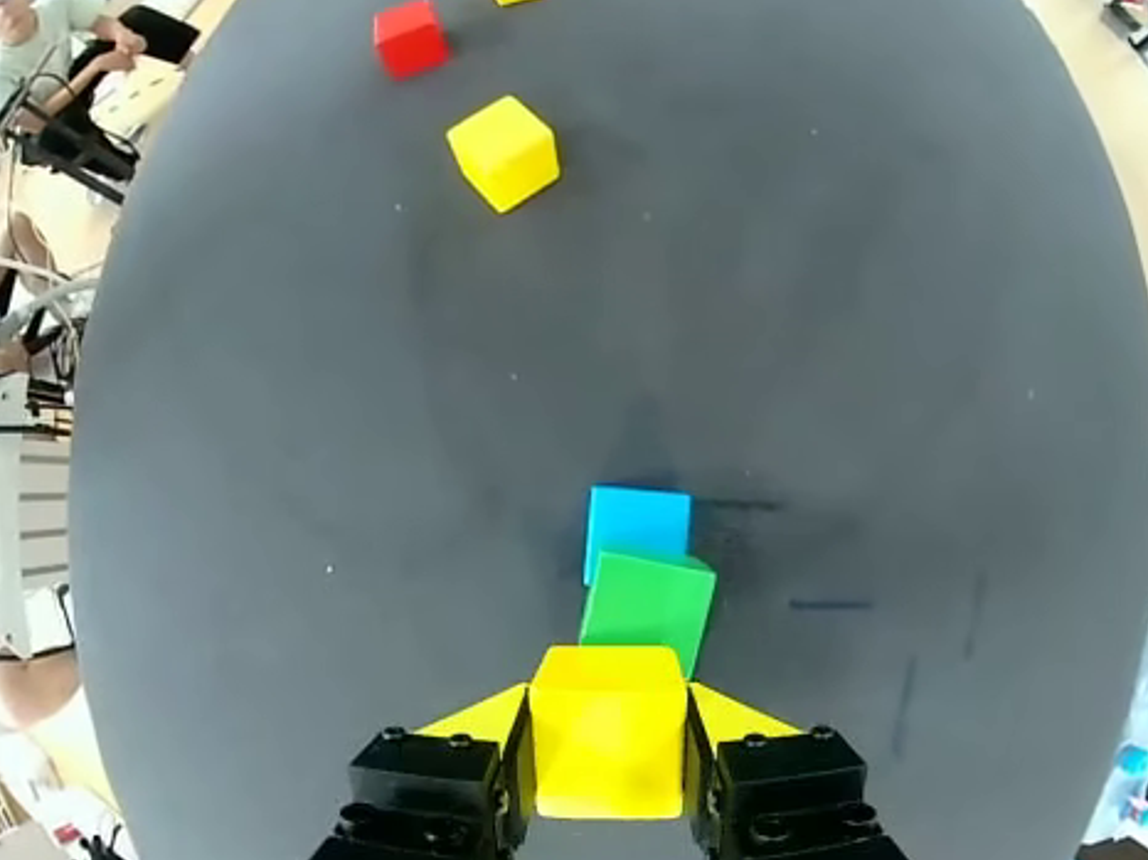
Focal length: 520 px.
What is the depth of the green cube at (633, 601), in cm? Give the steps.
Physical span ≈ 3.0 cm
Edges: (588, 589), (705, 621)
Span in the image = √((705 - 588)² + (621 - 589)²) = 121 px
Depth = focal length · physical span / span in the image = 520 · 3.0 / 121 = 12.9 cm
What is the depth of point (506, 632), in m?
0.184
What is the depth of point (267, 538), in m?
0.180
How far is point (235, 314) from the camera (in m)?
0.177
